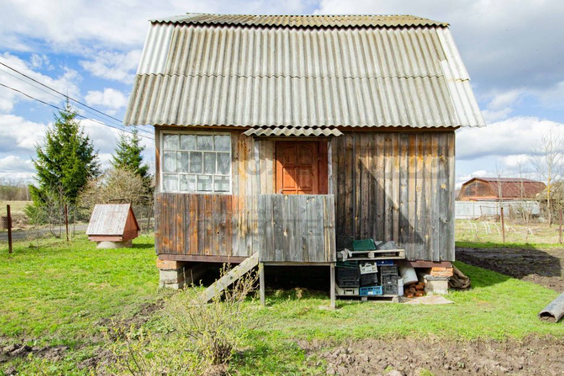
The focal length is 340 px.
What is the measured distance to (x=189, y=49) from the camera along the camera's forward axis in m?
8.86

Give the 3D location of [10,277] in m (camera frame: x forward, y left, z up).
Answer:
(8.93, 6.65, -2.22)

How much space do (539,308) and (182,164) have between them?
7832 mm

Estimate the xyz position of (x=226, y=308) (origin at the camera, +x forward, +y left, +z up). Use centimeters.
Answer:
(481, 75, -168)

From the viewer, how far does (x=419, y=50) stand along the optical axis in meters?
8.68

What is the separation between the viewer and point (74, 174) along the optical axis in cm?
2259

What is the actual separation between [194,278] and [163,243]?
1464 mm

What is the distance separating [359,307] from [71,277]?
716cm

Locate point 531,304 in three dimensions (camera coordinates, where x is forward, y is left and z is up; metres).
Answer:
(6.49, -4.97, -2.31)

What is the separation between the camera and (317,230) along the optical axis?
22.1 ft

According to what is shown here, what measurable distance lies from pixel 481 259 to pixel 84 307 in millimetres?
11819

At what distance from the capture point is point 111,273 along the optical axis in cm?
951

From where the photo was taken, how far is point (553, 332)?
5.09 m

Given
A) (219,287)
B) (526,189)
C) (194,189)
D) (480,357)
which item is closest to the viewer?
(480,357)

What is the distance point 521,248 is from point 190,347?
49.8 ft

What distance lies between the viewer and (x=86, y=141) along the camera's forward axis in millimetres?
23392

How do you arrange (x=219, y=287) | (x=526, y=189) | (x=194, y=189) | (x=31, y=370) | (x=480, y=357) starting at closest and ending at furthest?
(x=31, y=370) < (x=480, y=357) < (x=219, y=287) < (x=194, y=189) < (x=526, y=189)

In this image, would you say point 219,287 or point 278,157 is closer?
point 219,287

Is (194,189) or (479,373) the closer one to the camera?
(479,373)

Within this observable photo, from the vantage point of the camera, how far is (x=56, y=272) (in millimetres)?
9547

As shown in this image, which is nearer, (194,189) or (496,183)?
(194,189)

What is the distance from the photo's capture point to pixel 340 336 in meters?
5.20

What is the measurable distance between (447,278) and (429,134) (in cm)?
324
